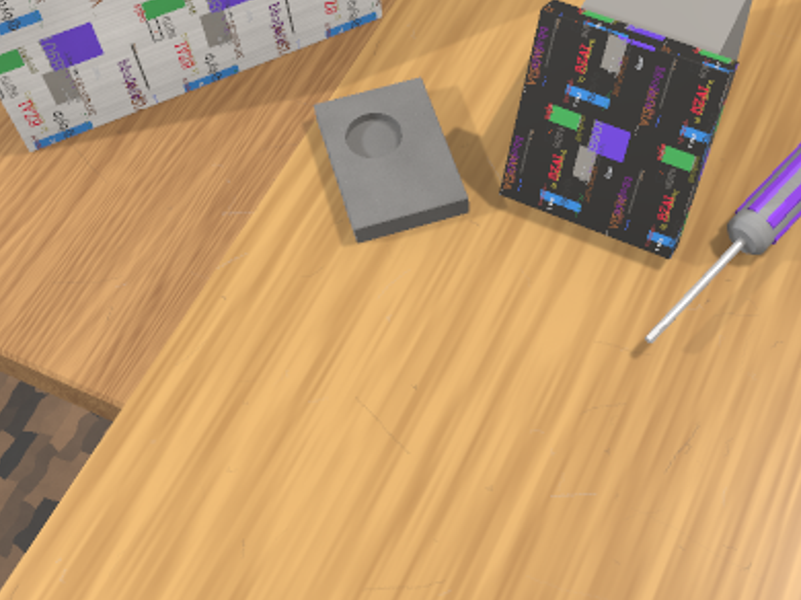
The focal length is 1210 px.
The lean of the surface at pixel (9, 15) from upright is 0°.
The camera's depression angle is 60°.
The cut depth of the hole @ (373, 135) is 0.005 meters.
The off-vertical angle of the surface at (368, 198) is 90°.
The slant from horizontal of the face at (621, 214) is 62°.
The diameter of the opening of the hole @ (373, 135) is 0.027 meters.
